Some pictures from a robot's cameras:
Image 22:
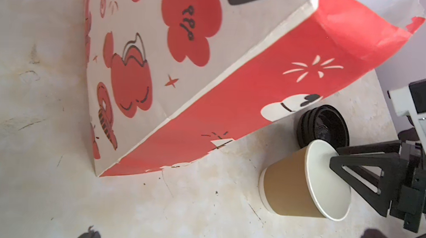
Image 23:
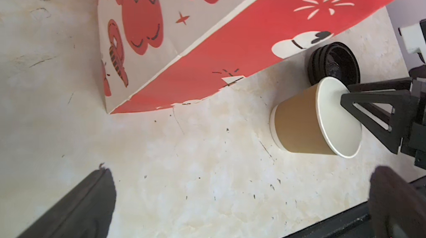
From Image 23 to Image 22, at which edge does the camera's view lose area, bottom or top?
Bottom.
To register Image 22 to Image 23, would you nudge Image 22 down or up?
Up.
